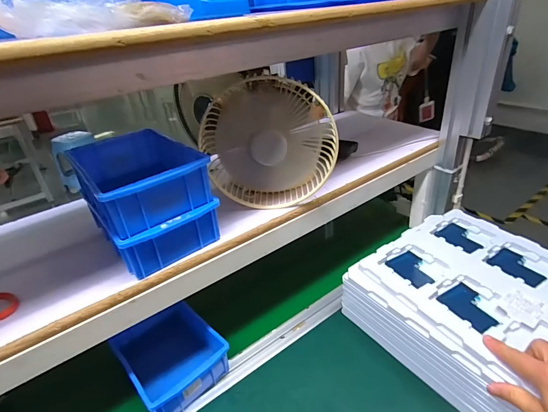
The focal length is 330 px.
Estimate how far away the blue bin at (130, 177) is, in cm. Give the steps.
Edge pixels: (89, 205), (206, 155)
Actual span ≈ 17.3 cm
Apparent span = √((206 - 89)² + (205 - 155)²) = 127 px
Depth = focal length · actual span / apparent span = 330 · 17.3 / 127 = 45.0 cm
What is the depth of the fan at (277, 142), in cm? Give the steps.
Edge pixels: (198, 142), (338, 142)
Actual span ≈ 21.2 cm
Apparent span = 338 - 198 = 140 px
Depth = focal length · actual span / apparent span = 330 · 21.2 / 140 = 50.0 cm
